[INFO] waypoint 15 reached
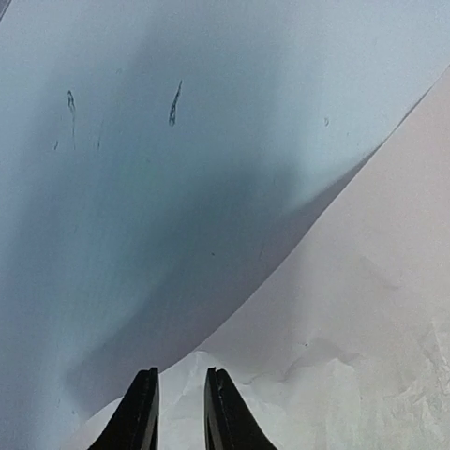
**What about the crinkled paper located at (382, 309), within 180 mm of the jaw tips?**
yes

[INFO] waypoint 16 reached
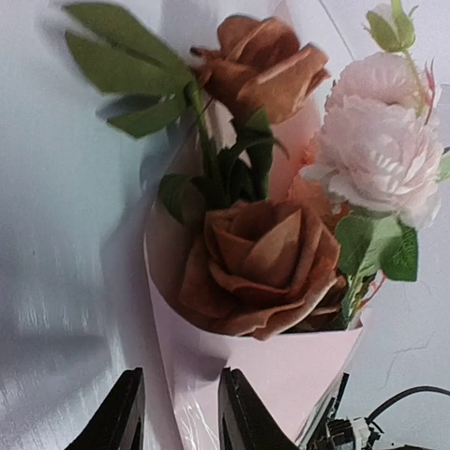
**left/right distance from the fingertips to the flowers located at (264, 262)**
right 22 mm

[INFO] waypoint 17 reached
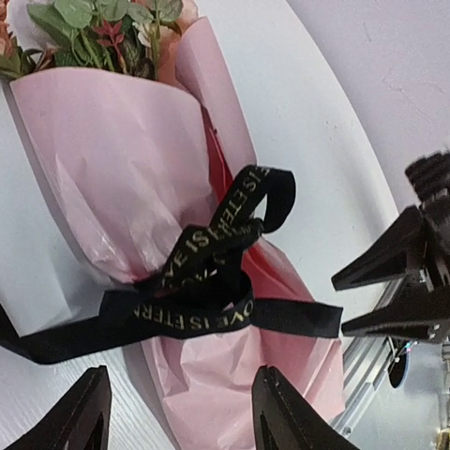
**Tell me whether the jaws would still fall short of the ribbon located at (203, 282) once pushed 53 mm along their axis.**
yes

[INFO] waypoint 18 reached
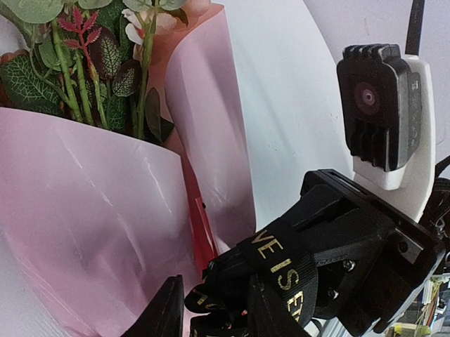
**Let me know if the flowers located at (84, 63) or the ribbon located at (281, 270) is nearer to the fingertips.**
the ribbon

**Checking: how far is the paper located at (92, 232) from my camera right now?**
93 mm

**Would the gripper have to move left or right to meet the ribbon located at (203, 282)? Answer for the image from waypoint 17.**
right

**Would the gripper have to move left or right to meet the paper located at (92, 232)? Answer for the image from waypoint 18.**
left

